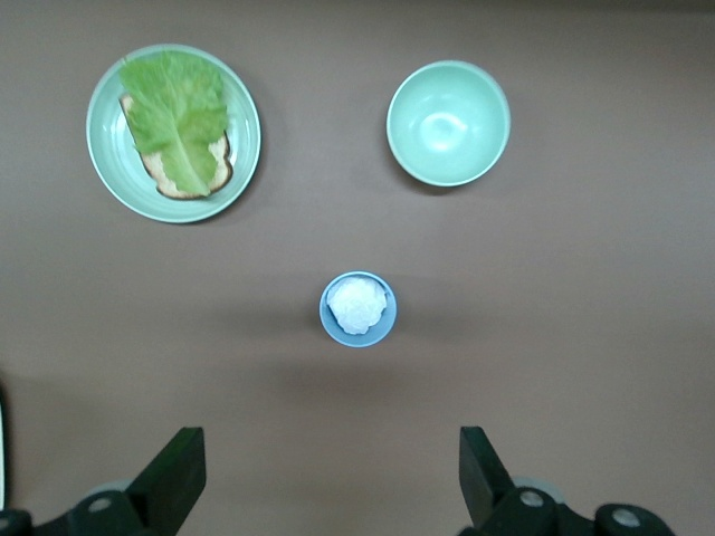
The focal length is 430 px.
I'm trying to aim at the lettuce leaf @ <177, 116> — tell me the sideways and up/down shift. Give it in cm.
left 19.7, up 20.9

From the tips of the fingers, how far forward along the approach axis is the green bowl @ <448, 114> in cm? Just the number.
36.9

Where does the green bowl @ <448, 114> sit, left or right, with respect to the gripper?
right

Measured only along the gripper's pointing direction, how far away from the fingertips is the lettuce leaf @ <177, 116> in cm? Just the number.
33.9

